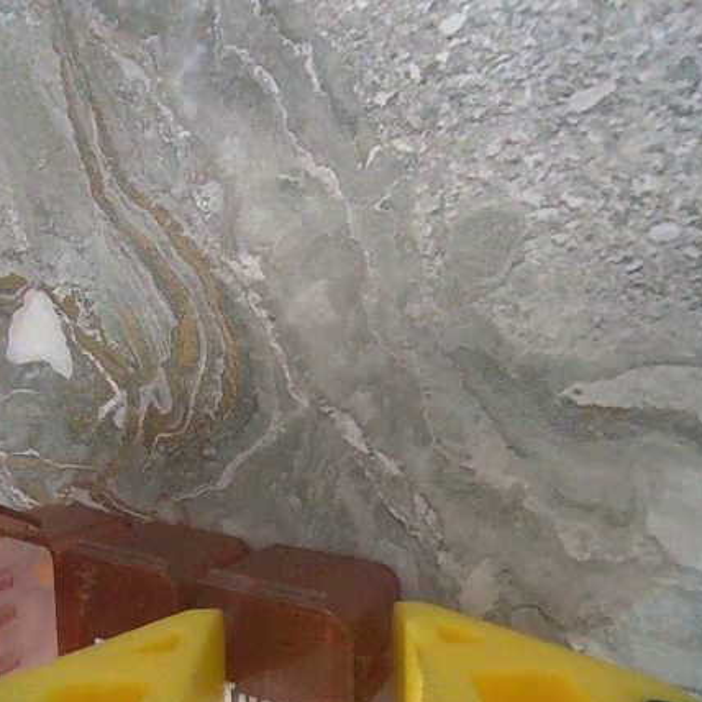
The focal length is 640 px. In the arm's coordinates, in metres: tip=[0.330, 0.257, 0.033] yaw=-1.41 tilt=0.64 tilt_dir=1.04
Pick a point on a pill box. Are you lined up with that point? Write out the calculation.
Pill box: pixel (130, 576)
Spot straight below the gripper: (311, 636)
Offset right in the picture ~ -0.030 m
Offset up in the picture ~ 0.005 m
Picture right, in the arm's axes = (cos(yaw), sin(yaw)) = (cos(-1.41), sin(-1.41)) = (0.160, -0.987)
Picture up, in the arm's axes = (-sin(yaw), cos(yaw)) = (0.987, 0.160)
Move = offset right * picture right + offset up * picture up = -0.030 * (0.160, -0.987) + 0.005 * (0.987, 0.160) = (0.000, 0.030) m
New position = tip + move = (0.330, 0.257) + (0.000, 0.030) = (0.330, 0.287) m
Length of the move = sqrt(0.000**2 + 0.030**2) = 0.030 m
Lined up (within 0.02 m)? 0.030 >= 0.02, so no
